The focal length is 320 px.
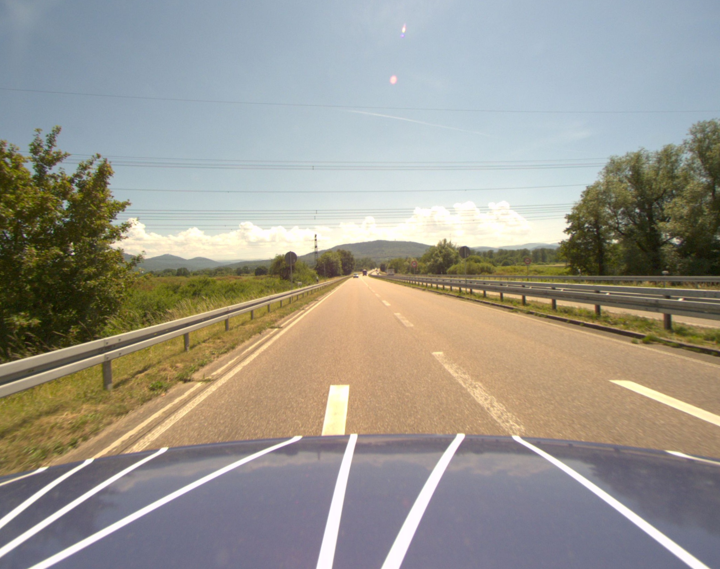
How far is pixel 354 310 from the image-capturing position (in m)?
12.4

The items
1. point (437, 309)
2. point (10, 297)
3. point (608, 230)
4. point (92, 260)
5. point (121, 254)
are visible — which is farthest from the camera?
point (608, 230)

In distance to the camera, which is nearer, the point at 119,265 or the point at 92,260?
the point at 92,260

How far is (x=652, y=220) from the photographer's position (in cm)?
3465

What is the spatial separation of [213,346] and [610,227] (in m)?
40.9

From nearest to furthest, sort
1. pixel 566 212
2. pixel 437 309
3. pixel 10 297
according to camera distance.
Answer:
pixel 10 297 → pixel 437 309 → pixel 566 212

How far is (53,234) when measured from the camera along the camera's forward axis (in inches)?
276

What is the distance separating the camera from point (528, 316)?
992cm

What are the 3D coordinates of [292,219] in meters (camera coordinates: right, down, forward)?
(-10.70, -10.28, 49.51)

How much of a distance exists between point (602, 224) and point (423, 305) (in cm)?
3648

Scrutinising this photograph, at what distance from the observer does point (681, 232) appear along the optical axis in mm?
30764

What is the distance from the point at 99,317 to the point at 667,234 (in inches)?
1885

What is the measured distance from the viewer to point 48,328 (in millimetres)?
6711

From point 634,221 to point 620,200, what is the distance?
4.18 metres

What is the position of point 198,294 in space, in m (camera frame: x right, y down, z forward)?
(-20.45, 1.28, 39.58)

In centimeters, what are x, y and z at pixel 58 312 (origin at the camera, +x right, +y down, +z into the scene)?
(-710, 66, 733)

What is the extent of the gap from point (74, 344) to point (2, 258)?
86.1 inches

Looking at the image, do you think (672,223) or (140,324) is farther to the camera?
(672,223)

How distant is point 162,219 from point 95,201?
46196 millimetres

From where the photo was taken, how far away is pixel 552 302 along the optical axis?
12463 mm

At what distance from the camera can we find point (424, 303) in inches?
565

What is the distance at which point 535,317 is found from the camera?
9.80 meters
